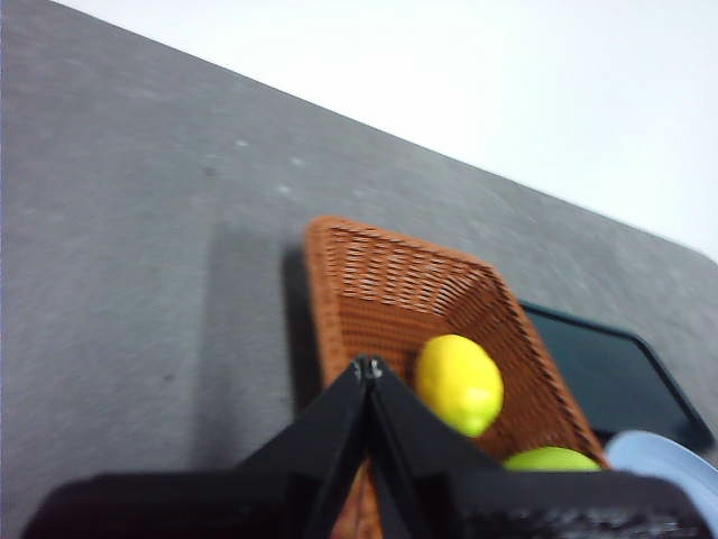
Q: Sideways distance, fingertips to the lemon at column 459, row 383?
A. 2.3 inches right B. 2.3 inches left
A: A. 2.3 inches right
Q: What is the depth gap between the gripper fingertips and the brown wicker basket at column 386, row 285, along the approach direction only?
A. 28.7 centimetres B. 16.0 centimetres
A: A. 28.7 centimetres
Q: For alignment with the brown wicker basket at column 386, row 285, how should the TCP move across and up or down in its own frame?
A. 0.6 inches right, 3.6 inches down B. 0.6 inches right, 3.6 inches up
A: A. 0.6 inches right, 3.6 inches down
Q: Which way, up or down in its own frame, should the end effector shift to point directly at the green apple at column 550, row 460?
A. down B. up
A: A. down
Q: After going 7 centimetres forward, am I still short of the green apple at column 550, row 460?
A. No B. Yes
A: B. Yes
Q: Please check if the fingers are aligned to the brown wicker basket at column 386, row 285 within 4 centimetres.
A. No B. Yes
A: A. No
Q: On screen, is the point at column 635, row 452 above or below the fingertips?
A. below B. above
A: A. below
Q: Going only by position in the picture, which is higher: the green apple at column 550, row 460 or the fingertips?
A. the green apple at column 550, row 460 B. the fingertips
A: B. the fingertips
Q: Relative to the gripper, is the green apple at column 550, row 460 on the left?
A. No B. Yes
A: A. No
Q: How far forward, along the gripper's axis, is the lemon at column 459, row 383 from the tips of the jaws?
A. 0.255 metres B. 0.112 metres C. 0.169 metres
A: C. 0.169 metres
